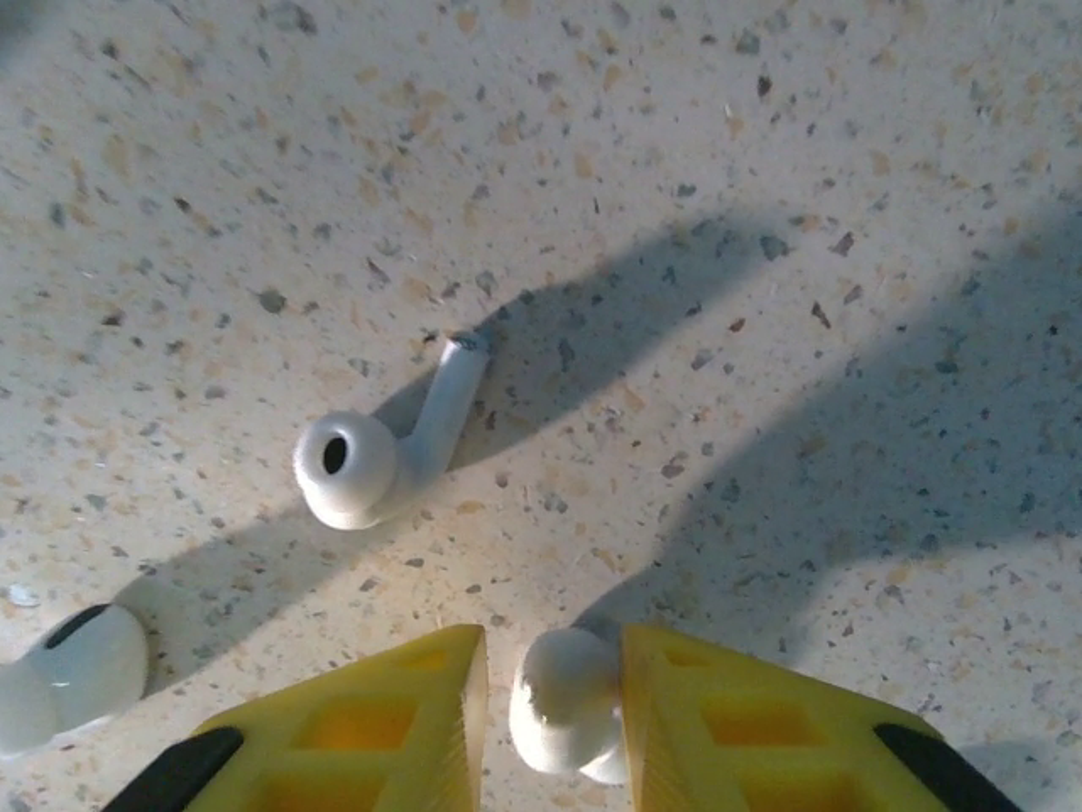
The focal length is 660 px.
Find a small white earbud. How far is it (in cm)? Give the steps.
Position in the image: (567, 697)
Edges: (559, 630), (569, 771)
Size in pixels = sqrt((569 - 559)^2 + (771 - 630)^2) = 141 px
Actual size: about 2.0 cm
Depth = focal length * actual size / size in pixels = 660 * 2.0 / 141 = 9.4 cm
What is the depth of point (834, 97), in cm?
8.8
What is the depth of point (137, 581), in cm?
10.2
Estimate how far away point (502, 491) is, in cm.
10.0
